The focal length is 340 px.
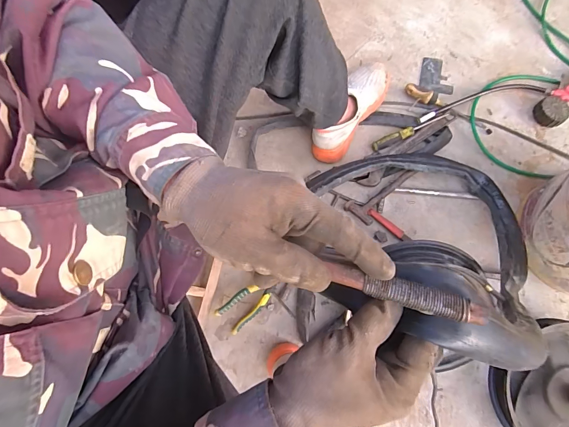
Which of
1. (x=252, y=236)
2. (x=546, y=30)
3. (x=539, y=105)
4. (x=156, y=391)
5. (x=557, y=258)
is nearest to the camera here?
(x=252, y=236)

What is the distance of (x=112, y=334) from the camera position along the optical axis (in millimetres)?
339

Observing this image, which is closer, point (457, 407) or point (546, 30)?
point (457, 407)

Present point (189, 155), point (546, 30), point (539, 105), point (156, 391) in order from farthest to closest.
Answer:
1. point (546, 30)
2. point (539, 105)
3. point (156, 391)
4. point (189, 155)

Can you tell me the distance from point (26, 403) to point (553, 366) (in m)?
0.791

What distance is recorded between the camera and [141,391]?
340 millimetres

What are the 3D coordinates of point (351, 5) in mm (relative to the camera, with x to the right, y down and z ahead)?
(184, -568, 913)

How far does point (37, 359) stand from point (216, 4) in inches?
14.43

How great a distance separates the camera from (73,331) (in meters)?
0.230

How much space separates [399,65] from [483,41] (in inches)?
8.77

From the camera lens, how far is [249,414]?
0.246 meters

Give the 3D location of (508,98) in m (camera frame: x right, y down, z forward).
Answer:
(0.544, -0.279, 0.800)

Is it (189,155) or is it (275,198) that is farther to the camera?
(189,155)

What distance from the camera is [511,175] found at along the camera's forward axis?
2.521 feet

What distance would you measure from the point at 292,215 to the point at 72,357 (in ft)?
0.563

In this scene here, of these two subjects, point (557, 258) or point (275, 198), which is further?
point (557, 258)

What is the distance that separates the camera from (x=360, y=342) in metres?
0.233

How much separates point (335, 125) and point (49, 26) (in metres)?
0.547

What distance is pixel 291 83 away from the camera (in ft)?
1.794

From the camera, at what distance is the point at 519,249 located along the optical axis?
60.2 centimetres

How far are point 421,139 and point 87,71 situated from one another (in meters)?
0.713

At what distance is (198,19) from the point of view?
37.8cm

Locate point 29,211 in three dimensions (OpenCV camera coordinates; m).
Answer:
(-0.130, -0.001, 0.177)
